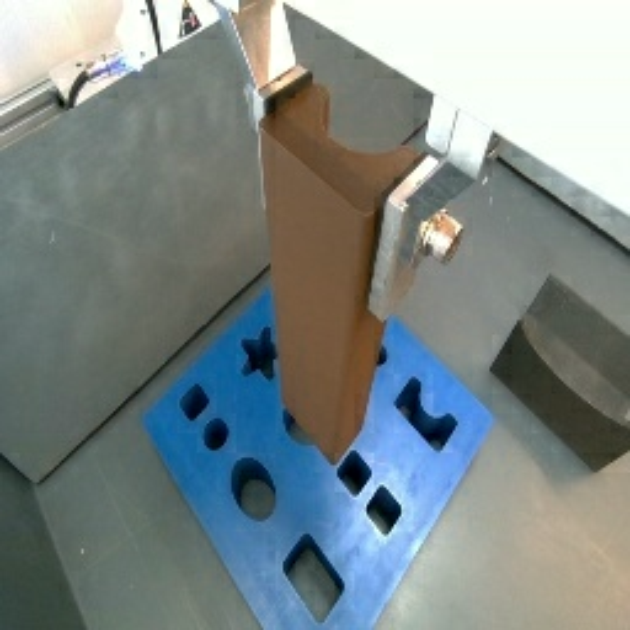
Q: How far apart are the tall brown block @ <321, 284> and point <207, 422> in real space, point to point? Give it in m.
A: 0.234 m
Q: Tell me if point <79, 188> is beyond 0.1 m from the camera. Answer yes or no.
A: yes
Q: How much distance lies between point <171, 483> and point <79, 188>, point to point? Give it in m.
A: 0.220 m
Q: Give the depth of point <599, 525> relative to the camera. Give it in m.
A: 0.345 m
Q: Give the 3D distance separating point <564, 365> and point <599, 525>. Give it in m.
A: 0.119 m
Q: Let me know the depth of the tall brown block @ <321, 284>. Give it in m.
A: 0.141 m
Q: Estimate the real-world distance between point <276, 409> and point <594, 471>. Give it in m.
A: 0.304 m
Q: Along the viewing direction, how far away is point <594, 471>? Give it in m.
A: 0.363 m
